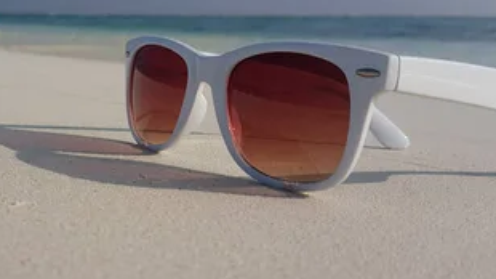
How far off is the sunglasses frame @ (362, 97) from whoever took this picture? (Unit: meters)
0.328
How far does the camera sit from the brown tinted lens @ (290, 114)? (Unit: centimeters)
35.5
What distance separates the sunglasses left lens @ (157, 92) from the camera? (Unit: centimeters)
43.0
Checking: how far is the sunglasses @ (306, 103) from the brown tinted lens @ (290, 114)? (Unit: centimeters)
0.9
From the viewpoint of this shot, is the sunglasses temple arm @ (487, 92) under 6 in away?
no
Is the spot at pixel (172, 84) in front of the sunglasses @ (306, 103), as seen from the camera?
no
